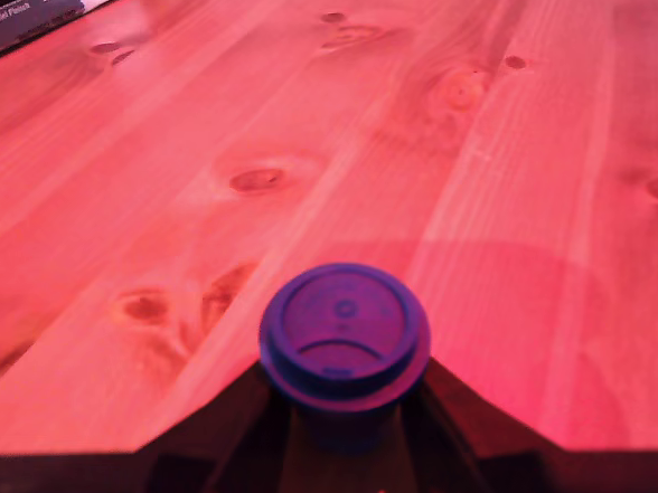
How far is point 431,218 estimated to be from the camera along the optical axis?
0.599ft

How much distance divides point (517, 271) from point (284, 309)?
9.3 cm

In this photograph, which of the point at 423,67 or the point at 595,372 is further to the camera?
the point at 423,67

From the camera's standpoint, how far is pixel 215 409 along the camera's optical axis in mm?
92

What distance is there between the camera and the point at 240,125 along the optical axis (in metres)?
0.226

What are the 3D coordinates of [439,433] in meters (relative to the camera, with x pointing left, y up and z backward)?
(-0.019, -0.033, -0.089)

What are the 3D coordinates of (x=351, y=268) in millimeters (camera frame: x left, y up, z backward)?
(-5, -5, -112)

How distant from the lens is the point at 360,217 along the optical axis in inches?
7.24

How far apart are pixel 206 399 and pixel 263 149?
113 millimetres

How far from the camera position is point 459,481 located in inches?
3.14

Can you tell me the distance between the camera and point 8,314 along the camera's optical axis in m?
0.158

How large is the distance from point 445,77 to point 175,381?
190mm

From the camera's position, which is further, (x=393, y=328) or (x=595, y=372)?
(x=595, y=372)

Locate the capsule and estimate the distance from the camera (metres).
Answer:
(342, 332), 0.101 metres

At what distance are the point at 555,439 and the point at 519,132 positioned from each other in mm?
133

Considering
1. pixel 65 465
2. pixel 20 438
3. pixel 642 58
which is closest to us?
pixel 65 465

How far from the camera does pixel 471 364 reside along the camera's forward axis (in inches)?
5.62

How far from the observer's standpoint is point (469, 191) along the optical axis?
19.2cm
